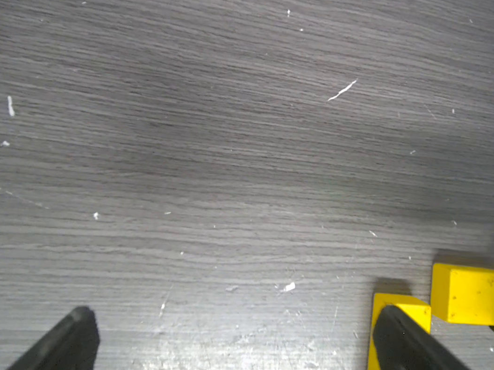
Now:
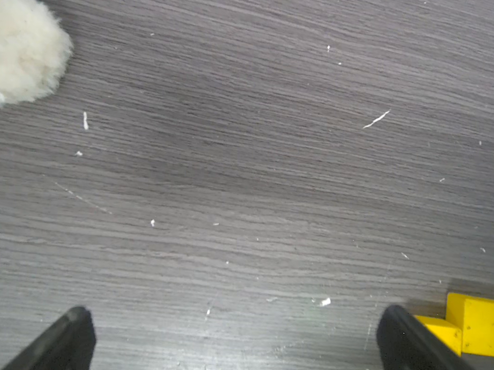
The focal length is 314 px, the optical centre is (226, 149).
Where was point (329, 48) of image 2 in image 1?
[289, 12]
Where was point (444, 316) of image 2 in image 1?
[413, 291]
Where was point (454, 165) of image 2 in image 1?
[425, 136]
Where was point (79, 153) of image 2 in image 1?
[6, 143]
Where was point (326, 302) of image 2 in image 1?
[290, 286]
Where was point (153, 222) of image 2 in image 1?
[97, 215]
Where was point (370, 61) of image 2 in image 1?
[335, 25]
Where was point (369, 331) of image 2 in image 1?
[336, 313]
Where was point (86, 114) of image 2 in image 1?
[11, 98]
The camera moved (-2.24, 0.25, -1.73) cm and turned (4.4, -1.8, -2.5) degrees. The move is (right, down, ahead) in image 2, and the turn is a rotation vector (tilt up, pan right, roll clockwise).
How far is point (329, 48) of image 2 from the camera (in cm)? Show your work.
Match in image 1: (289, 12)
Lens distortion: small, but non-square pixels can throw off triangulation
Depth by eye: about 21.5 cm
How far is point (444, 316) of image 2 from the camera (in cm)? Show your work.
Match in image 1: (413, 291)
Lens distortion: small, but non-square pixels can throw off triangulation
Depth by eye: about 20.5 cm
